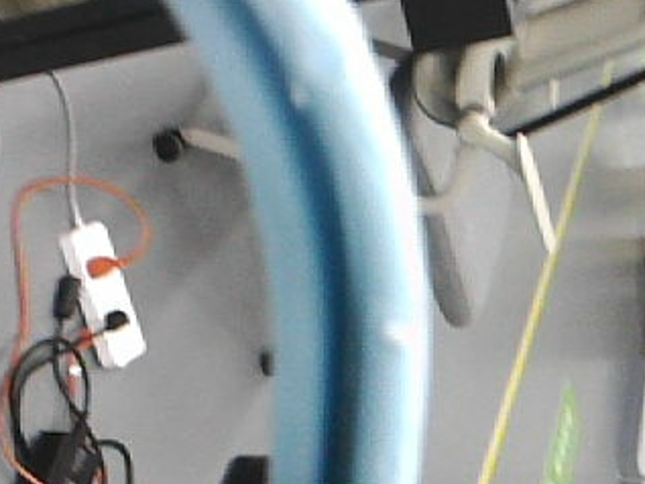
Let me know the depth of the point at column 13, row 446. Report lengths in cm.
135.8 cm.
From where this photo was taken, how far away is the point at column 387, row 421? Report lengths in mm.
73 mm.
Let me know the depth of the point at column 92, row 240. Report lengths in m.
1.535 m.
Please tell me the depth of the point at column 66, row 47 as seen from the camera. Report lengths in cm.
123.0 cm.
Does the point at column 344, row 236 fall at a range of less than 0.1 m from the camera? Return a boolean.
True
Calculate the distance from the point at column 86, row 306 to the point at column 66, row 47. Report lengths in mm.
436 mm.
